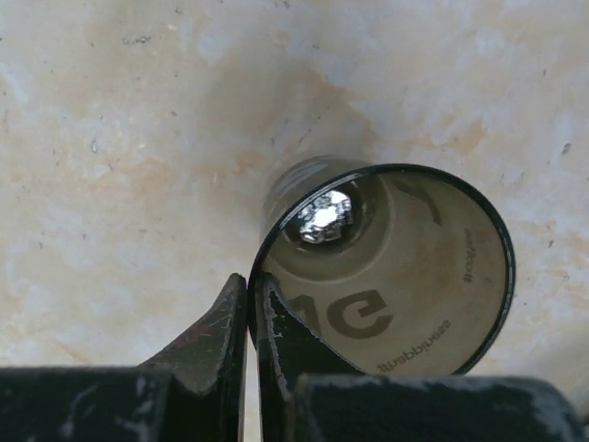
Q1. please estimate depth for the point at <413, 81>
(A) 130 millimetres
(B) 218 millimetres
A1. B

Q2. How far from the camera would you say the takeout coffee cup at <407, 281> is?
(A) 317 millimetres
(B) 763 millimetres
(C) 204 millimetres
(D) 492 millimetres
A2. C

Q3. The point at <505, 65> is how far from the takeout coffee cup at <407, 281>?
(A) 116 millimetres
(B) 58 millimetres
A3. A

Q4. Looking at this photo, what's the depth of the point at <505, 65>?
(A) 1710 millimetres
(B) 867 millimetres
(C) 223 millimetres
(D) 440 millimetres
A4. C

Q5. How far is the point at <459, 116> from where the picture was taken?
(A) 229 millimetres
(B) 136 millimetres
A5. A

